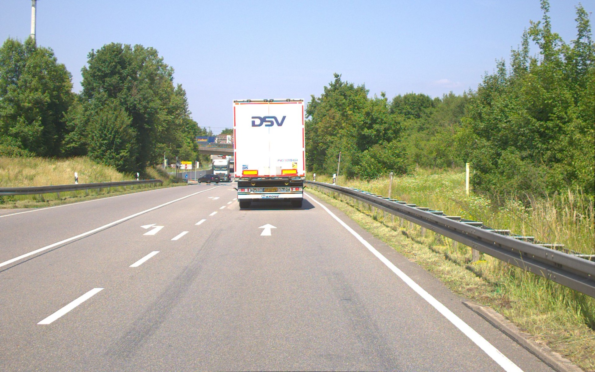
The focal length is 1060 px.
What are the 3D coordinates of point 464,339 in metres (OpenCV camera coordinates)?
(1.50, 1.40, 9.47)

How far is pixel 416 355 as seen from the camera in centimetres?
860

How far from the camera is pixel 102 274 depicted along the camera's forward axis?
1484 cm

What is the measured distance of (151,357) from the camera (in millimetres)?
8471

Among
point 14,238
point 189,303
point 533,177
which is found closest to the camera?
point 189,303

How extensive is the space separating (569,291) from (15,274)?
7.98 metres

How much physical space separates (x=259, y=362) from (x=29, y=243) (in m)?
13.5

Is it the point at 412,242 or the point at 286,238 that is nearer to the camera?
the point at 412,242

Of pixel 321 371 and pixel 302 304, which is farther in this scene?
pixel 302 304

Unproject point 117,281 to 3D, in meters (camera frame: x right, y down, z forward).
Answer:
(-2.34, 1.30, 13.95)

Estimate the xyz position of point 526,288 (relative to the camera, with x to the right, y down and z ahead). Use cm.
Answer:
(253, 116, 1164)

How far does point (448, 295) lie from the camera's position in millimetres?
12713

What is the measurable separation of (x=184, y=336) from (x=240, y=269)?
6394 millimetres

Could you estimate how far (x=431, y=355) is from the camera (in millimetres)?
8619

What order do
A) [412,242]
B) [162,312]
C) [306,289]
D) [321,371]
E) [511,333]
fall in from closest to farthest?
[321,371] → [511,333] → [162,312] → [306,289] → [412,242]

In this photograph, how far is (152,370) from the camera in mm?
7885

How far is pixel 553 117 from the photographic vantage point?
2809 centimetres

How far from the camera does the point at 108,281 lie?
1402 centimetres

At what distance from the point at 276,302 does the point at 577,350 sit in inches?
168

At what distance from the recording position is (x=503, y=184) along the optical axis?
2816 cm

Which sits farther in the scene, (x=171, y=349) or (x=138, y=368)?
(x=171, y=349)

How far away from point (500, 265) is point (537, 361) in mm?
6437

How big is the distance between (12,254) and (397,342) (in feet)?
34.4
